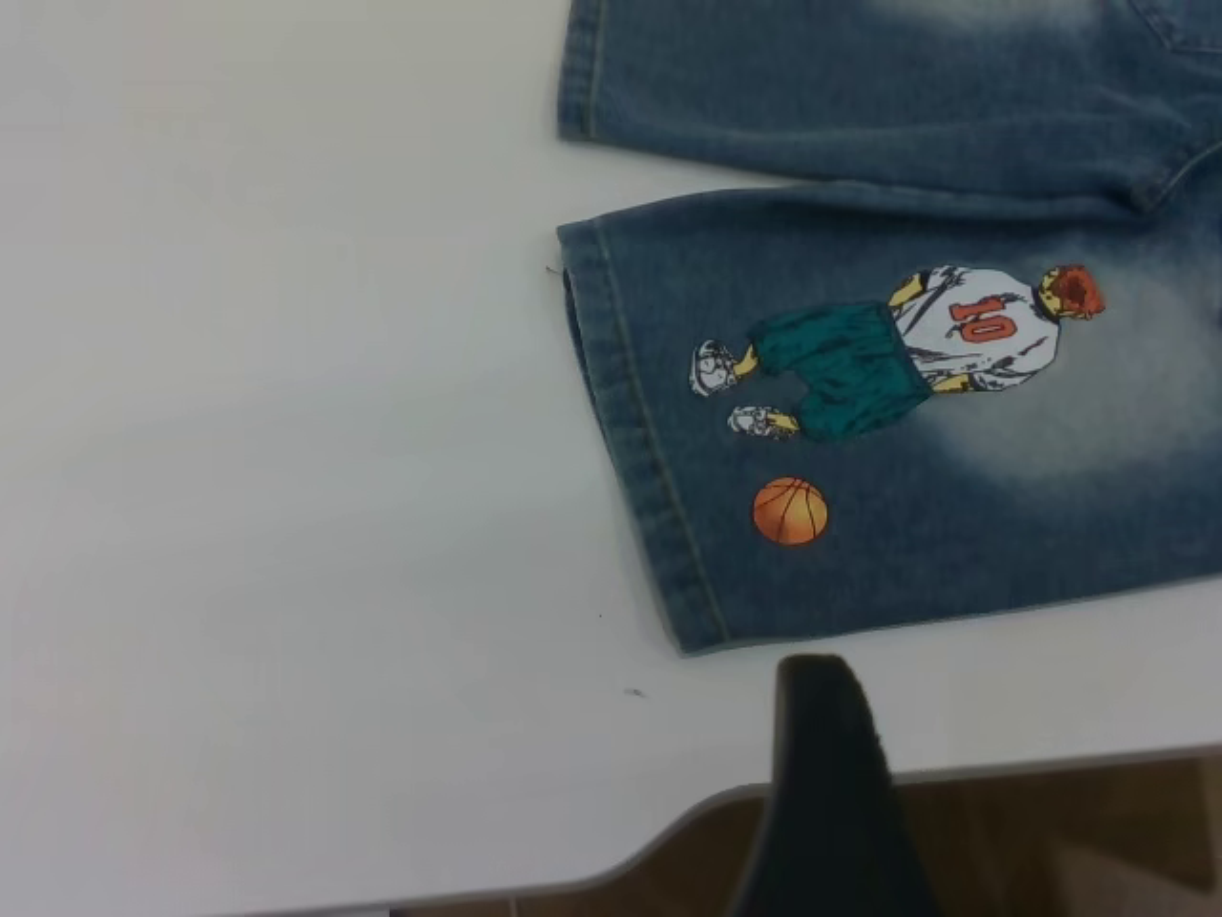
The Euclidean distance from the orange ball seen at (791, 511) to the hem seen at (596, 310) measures 4.7 inches.
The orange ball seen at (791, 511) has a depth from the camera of 16.9 inches.
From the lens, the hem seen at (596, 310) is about 18.8 inches away.
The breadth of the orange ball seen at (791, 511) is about 1.1 inches.
